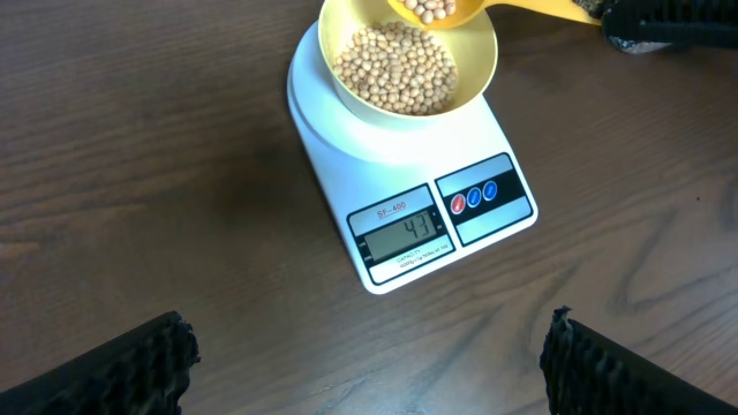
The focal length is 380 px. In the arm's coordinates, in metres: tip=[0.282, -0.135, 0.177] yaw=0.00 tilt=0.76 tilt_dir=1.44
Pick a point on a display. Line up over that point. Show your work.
Display: pixel (413, 229)
Where the gripper would land: (338, 328)
Offset right in the image ≈ 0.053 m
Offset up in the image ≈ 0.070 m
Image right, in the arm's axes = (cos(yaw), sin(yaw)) = (cos(0.00), sin(0.00)) = (1.000, 0.000)
Image up, in the arm's axes = (-sin(yaw), cos(yaw)) = (0.000, 1.000)
Move = offset right × image right + offset up × image up = 0.053 × (1.000, 0.000) + 0.070 × (0.000, 1.000) = (0.053, 0.070) m
Goal = tip + move = (0.282, -0.135) + (0.053, 0.070) = (0.335, -0.065) m
Distance to move = √(0.053² + 0.070²) = 0.088 m
Lined up to begin with (within 0.02 m)? 0.088 ≥ 0.02, so no
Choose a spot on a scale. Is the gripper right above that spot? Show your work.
Scale: pixel (427, 189)
Where the gripper would land: (338, 328)
Offset right in the image ≈ 0.063 m
Offset up in the image ≈ 0.101 m
Image right, in the arm's axes = (cos(yaw), sin(yaw)) = (cos(0.00), sin(0.00)) = (1.000, 0.000)
Image up, in the arm's axes = (-sin(yaw), cos(yaw)) = (0.000, 1.000)
Move = offset right × image right + offset up × image up = 0.063 × (1.000, 0.000) + 0.101 × (0.000, 1.000) = (0.063, 0.101) m
Goal = tip + move = (0.282, -0.135) + (0.063, 0.101) = (0.345, -0.034) m
Distance to move = √(0.063² + 0.101²) = 0.119 m
Lined up (within 0.02 m)? 0.119 ≥ 0.02, so no
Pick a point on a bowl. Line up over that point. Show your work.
Bowl: pixel (473, 39)
Where the gripper would land: (338, 328)
Offset right in the image ≈ 0.087 m
Offset up in the image ≈ 0.199 m
Image right, in the arm's axes = (cos(yaw), sin(yaw)) = (cos(0.00), sin(0.00)) = (1.000, 0.000)
Image up, in the arm's axes = (-sin(yaw), cos(yaw)) = (0.000, 1.000)
Move = offset right × image right + offset up × image up = 0.087 × (1.000, 0.000) + 0.199 × (0.000, 1.000) = (0.087, 0.199) m
Goal = tip + move = (0.282, -0.135) + (0.087, 0.199) = (0.369, 0.064) m
Distance to move = √(0.087² + 0.199²) = 0.217 m
Lined up to begin with (within 0.02 m)? 0.217 ≥ 0.02, so no
